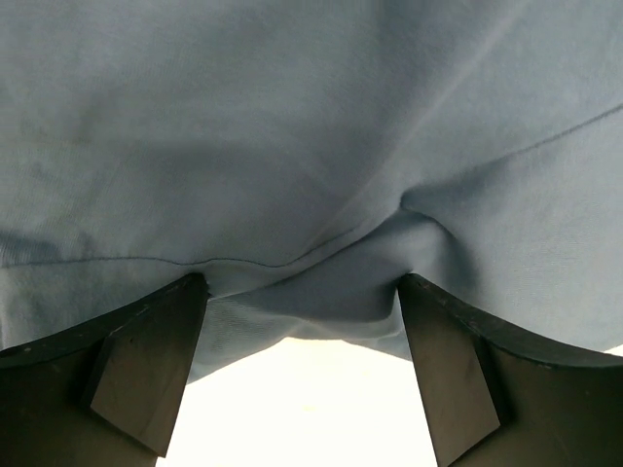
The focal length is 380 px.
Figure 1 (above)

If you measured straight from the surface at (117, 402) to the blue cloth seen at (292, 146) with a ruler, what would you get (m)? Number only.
0.083
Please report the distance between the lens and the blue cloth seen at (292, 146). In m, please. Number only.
0.119
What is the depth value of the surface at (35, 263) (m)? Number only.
0.136
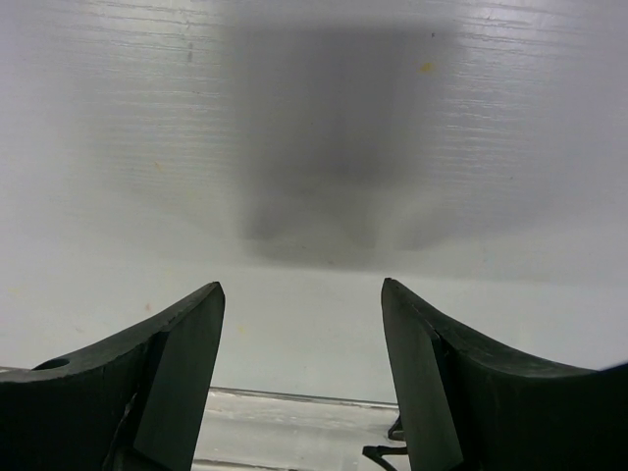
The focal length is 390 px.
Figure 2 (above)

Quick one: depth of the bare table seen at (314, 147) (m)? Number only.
0.120
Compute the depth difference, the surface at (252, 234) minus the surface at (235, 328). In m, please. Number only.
-0.070
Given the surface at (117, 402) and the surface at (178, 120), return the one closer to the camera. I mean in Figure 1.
surface at (117, 402)
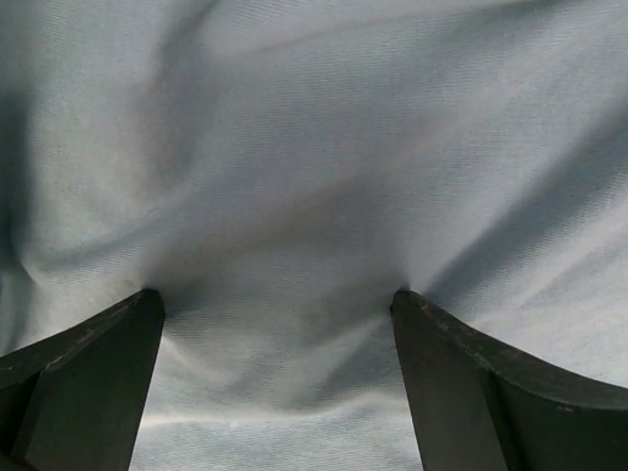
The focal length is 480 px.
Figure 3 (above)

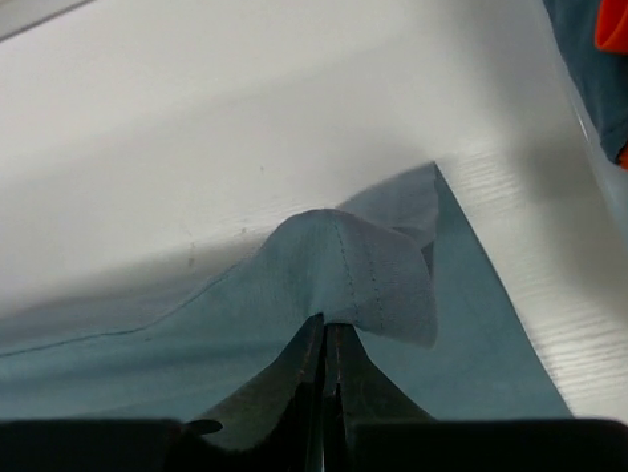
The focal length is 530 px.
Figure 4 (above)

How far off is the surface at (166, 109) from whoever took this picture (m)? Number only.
0.381
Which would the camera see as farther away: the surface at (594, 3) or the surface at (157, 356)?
surface at (157, 356)
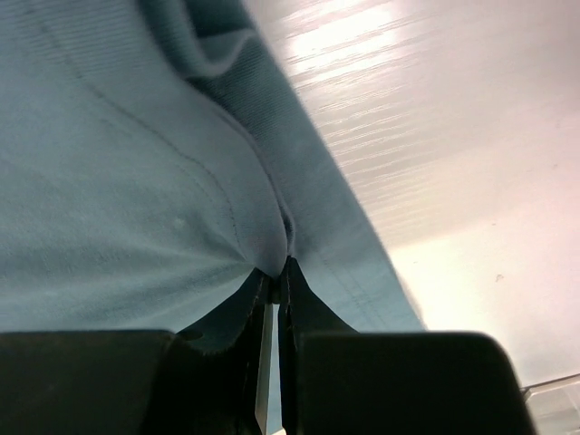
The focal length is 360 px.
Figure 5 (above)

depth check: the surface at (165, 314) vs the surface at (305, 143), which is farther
surface at (165, 314)
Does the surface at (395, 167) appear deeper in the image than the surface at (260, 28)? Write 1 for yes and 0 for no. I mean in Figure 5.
1
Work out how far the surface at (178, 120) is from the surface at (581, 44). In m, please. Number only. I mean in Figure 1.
0.120
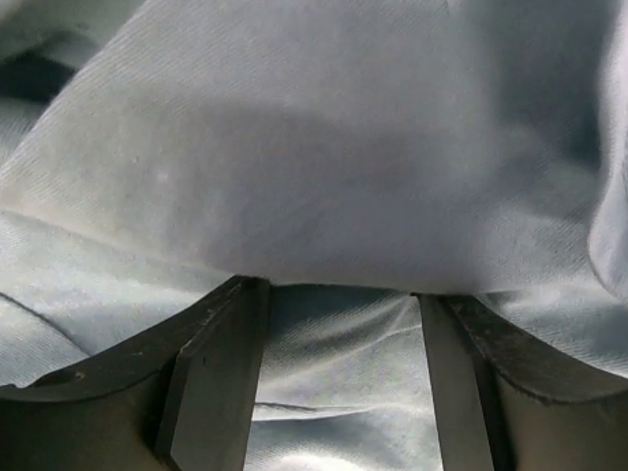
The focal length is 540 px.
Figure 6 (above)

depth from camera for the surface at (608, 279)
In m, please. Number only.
0.121
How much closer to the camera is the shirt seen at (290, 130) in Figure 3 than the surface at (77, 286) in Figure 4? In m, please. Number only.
0.288
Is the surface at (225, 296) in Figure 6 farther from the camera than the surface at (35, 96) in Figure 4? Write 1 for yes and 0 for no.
0
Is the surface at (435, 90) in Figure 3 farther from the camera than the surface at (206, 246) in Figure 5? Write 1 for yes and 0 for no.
0
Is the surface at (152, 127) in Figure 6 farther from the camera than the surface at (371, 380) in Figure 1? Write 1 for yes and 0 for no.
0
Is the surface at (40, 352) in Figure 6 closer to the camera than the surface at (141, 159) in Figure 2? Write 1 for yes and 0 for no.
0
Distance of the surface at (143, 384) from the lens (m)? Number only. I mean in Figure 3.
0.129
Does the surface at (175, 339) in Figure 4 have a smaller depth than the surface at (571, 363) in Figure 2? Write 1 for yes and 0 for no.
0
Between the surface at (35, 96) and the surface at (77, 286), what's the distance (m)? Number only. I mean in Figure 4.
0.144
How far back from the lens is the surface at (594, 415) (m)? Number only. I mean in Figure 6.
0.042
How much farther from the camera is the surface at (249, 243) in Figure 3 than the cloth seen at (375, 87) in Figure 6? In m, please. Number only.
0.024
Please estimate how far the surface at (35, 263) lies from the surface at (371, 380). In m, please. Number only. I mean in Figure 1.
0.161
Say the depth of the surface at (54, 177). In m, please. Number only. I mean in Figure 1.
0.122
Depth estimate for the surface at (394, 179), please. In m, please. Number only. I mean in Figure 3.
0.123
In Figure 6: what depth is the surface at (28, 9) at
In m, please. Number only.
0.116
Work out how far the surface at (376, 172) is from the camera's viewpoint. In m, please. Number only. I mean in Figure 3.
0.122
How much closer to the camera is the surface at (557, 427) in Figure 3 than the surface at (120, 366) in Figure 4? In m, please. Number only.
0.324
